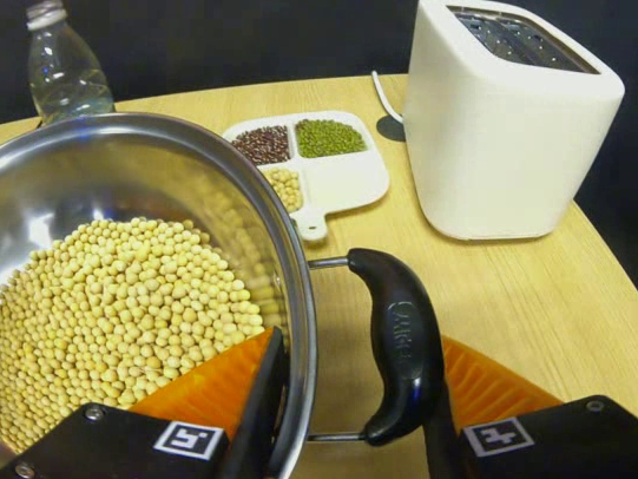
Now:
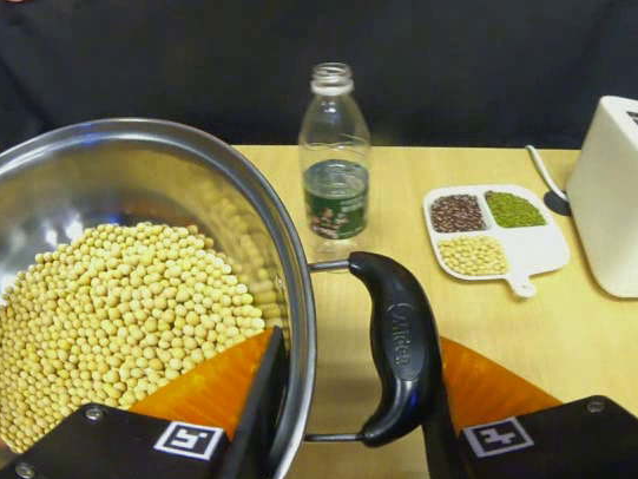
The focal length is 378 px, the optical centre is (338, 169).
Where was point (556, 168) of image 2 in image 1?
[399, 90]
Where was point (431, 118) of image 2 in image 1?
[265, 58]
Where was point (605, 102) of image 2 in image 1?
[423, 1]
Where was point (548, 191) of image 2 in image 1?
[384, 116]
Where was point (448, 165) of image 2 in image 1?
[273, 100]
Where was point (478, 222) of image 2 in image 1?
[280, 154]
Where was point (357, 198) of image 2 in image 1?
hidden
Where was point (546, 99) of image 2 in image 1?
[396, 25]
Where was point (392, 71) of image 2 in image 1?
[215, 11]
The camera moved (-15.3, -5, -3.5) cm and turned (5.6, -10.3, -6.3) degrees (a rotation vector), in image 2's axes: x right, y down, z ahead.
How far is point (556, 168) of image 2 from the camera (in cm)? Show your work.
In image 1: (399, 90)
Lens distortion: too large to triangulate
Depth ≈ 54.0 cm
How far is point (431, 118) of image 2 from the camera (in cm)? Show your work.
In image 1: (265, 58)
Lens distortion: too large to triangulate
Depth ≈ 64.4 cm
